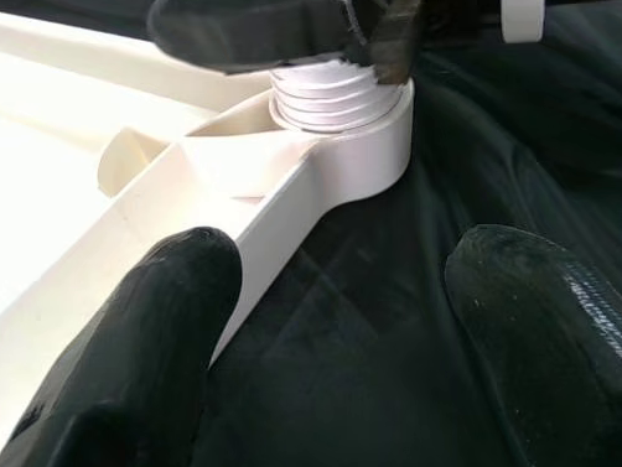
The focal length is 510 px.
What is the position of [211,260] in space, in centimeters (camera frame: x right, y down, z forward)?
(-1.7, 0.5, 8.5)

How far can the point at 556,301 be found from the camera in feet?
0.226

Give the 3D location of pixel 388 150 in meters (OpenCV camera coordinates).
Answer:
(0.029, -0.031, 0.192)

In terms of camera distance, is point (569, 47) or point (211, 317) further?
point (569, 47)

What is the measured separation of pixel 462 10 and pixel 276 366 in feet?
0.417

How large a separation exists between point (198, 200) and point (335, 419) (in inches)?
4.08

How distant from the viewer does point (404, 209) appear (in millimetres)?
202

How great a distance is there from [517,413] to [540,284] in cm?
2.2

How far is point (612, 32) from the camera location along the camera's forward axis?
0.807 ft

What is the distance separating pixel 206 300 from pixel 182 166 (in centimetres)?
13.2

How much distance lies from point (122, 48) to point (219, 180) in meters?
0.108

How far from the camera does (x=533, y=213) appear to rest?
0.636 ft

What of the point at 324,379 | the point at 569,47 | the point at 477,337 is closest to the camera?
the point at 477,337

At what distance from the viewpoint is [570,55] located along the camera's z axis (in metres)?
0.243

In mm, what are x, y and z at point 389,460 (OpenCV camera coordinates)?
(22, 65, 147)

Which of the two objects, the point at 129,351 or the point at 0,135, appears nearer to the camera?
the point at 129,351

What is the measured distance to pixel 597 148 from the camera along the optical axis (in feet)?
0.696

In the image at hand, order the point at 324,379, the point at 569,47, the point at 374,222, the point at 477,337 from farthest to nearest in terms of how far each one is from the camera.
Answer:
1. the point at 569,47
2. the point at 374,222
3. the point at 324,379
4. the point at 477,337

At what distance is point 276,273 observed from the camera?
0.628ft

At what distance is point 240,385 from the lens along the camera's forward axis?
169mm

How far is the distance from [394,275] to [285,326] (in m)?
0.043

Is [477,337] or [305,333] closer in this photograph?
[477,337]

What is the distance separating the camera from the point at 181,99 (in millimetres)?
257
